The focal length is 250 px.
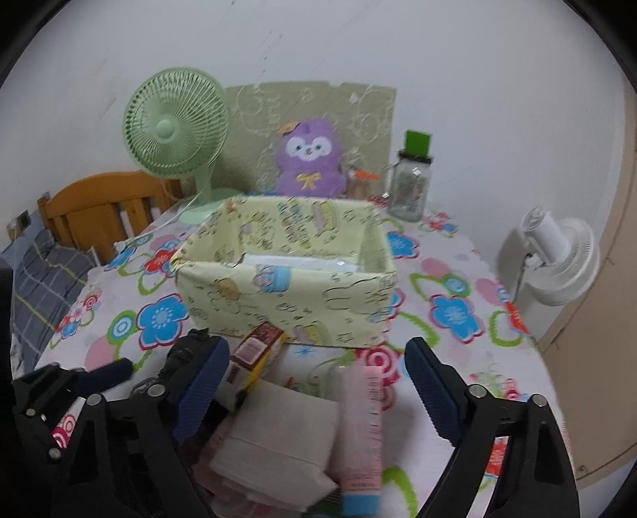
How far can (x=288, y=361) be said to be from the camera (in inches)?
9.13

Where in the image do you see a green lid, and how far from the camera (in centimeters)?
(417, 143), 39.6 centimeters

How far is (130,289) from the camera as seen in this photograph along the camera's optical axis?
302 mm

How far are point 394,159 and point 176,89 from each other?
50.2 cm

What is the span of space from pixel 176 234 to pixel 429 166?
0.523 m

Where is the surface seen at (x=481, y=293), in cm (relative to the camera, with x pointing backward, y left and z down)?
(-31.3, -25.3, 3.1)

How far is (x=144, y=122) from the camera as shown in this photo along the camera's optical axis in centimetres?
29.2

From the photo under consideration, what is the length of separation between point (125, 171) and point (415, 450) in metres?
0.907

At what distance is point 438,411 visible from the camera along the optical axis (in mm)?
70

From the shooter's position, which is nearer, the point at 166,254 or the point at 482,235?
the point at 166,254

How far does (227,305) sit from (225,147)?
1.655 ft

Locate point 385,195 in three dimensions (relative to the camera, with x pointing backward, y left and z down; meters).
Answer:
(-0.581, -0.174, -0.195)

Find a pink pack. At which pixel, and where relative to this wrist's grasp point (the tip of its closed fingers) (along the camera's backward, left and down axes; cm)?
(362, 426), offset (-3.1, -3.4, 8.2)

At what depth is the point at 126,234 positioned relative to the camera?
2.301 ft

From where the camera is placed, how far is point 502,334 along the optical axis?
0.248 m

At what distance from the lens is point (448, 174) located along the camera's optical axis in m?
0.540

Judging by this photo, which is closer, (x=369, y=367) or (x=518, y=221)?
(x=369, y=367)

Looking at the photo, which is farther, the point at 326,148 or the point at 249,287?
the point at 326,148

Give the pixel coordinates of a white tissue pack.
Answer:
(279, 433)

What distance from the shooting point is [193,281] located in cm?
19.3

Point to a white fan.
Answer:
[558, 254]
